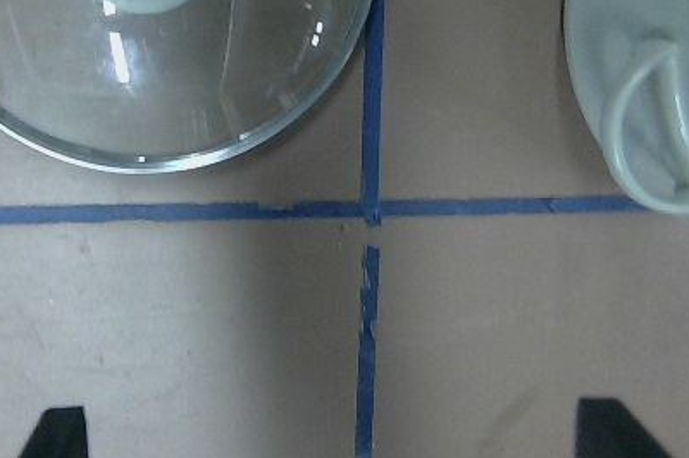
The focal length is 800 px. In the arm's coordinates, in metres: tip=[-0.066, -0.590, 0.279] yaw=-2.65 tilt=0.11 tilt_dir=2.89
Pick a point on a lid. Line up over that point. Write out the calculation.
Lid: at (259, 31)
Where the gripper would land: (244, 154)
Offset right in the picture ≈ 0.009 m
Offset up in the picture ≈ 0.064 m
Picture right, in the arm's axes = (cos(yaw), sin(yaw)) = (cos(-2.65), sin(-2.65)) = (-0.882, -0.472)
Picture up, in the arm's axes = (-sin(yaw), cos(yaw)) = (0.472, -0.882)
Move = offset right × picture right + offset up × picture up = 0.009 × (-0.882, -0.472) + 0.064 × (0.472, -0.882) = (0.022, -0.061) m
New position = tip + move = (-0.066, -0.590) + (0.022, -0.061) = (-0.044, -0.651) m
Length of the move = √(0.022² + (-0.061)²) = 0.065 m
Already lined up (within 0.02 m)? 0.065 ≥ 0.02, so no
